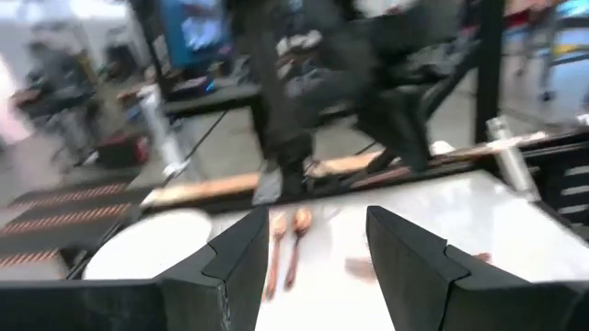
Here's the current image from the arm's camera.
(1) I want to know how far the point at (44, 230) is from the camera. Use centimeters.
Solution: about 243.1 cm
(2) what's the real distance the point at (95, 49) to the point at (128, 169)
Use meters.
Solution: about 1.964 m
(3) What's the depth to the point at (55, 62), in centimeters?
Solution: about 332.5 cm
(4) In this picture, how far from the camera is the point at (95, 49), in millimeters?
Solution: about 4052 mm
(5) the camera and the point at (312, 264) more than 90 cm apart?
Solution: no
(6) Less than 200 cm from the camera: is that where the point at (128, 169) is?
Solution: no
